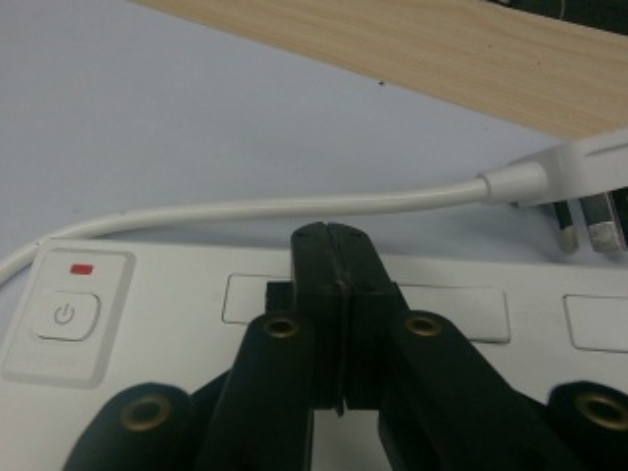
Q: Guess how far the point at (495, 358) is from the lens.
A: 10.6 centimeters
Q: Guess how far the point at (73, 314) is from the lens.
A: 11.4 centimeters
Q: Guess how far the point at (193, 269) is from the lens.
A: 12.0 centimeters
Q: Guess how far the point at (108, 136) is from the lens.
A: 17.9 centimeters
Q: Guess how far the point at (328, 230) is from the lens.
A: 10.2 centimeters
